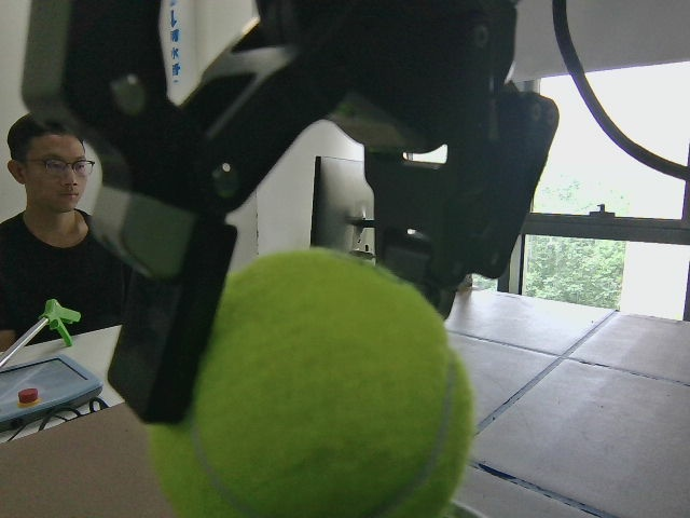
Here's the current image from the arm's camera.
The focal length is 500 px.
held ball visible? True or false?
True
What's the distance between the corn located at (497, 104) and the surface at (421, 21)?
I don't see the corn anywhere in the frame.
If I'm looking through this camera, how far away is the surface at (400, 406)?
About 12.0 cm
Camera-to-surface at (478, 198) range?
About 18.7 cm
